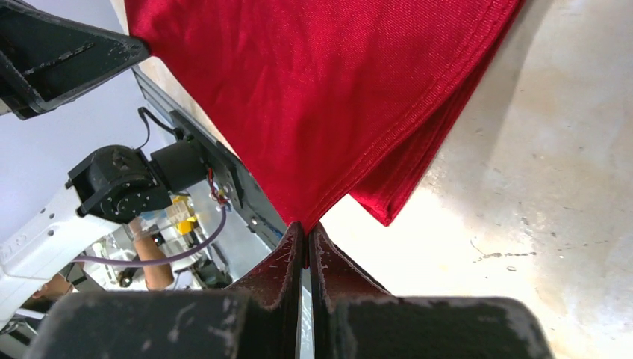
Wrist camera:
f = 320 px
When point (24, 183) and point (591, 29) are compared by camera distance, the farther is point (24, 183).
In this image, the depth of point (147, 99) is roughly 64 cm.
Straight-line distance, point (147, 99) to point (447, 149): 66 cm.
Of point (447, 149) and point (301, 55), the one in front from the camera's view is point (447, 149).
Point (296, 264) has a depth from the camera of 9 cm.
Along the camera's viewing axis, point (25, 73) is 22 cm out.
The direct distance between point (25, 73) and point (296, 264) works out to 25 cm.
